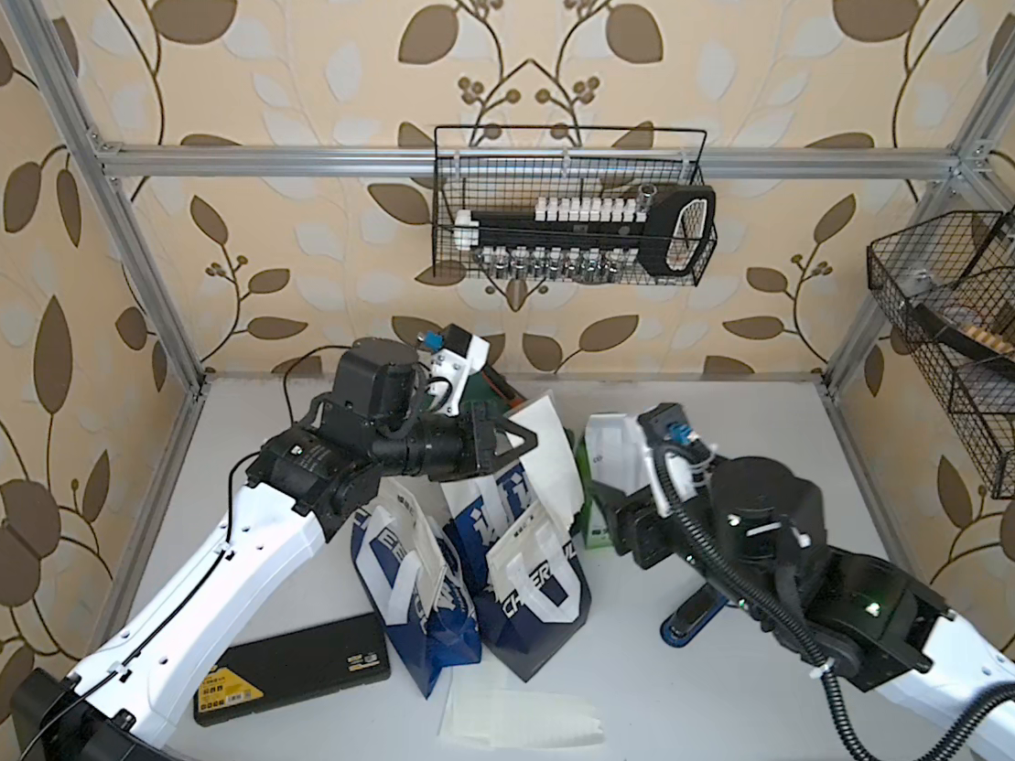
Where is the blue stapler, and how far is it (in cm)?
(679, 629), 90.9 cm
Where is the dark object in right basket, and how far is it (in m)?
(969, 348), 0.753 m
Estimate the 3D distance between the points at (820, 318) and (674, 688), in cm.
67.7
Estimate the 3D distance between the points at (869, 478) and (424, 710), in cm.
84.5
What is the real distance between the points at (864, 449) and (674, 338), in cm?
37.9
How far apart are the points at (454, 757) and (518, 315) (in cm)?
70.2
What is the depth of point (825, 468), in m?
1.12
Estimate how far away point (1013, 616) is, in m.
0.87
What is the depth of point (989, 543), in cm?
90.4
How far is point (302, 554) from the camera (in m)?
0.50
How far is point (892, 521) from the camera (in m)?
1.09
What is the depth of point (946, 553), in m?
0.98
